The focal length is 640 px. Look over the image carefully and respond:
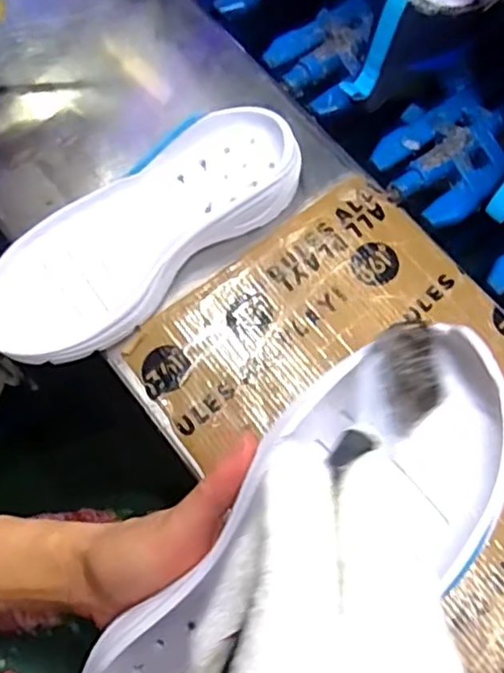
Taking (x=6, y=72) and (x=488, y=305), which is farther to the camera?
(x=6, y=72)

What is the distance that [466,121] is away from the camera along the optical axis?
549mm

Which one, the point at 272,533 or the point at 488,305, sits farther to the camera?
the point at 488,305

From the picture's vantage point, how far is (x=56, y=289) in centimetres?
44.4

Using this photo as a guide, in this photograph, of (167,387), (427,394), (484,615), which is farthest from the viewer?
(167,387)

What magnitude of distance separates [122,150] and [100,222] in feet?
0.29

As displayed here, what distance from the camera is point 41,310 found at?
435 millimetres

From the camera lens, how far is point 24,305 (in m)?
0.44

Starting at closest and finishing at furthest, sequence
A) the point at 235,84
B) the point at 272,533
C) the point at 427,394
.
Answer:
the point at 272,533 → the point at 427,394 → the point at 235,84

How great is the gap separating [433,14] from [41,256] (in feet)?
1.06

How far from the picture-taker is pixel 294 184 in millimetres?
465

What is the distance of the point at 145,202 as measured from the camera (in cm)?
47.3

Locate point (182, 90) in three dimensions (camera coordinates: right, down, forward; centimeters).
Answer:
(-5.5, -19.8, 54.8)

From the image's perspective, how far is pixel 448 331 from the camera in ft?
0.78

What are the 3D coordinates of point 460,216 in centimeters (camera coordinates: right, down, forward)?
(17.0, -9.6, 51.7)

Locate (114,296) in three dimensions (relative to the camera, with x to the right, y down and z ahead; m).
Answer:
(-0.093, -0.026, 0.449)

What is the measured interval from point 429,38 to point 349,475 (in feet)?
1.29

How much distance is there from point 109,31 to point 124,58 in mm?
28

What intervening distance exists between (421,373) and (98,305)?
264 millimetres

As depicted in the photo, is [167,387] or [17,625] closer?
[17,625]

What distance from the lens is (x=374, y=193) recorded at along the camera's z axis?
47.9 centimetres

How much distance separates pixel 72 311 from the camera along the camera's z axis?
1.434 feet
